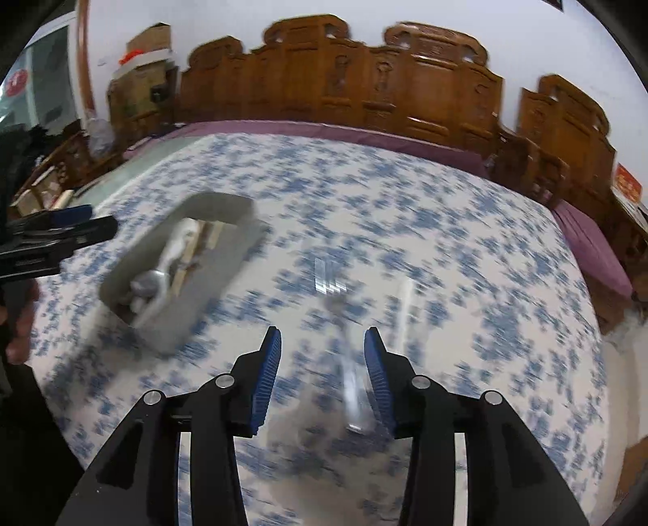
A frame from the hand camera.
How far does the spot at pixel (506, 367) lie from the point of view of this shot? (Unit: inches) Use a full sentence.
From the viewpoint of this photo, the spot at pixel (506, 367) is 7.8in away.
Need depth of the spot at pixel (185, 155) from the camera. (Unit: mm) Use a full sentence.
The spot at pixel (185, 155) appears at a camera distance of 583mm.
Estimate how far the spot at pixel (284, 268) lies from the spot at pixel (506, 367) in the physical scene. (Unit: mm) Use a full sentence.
The direct distance between the spot at pixel (506, 367) and the spot at pixel (284, 268) works out to 277mm.
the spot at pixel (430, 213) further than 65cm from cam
No.
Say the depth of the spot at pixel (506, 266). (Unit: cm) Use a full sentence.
The z-distance from the camera to the spot at pixel (506, 266) is 29.6cm.
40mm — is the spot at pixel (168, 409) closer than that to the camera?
No.
